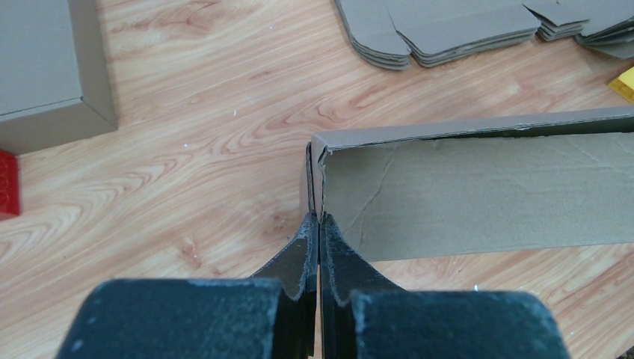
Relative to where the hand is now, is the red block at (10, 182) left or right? Left
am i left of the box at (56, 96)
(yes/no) No
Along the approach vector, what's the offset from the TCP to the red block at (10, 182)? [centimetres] Roughly 11.5 cm
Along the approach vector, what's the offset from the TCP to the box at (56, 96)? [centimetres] Roughly 15.9 cm
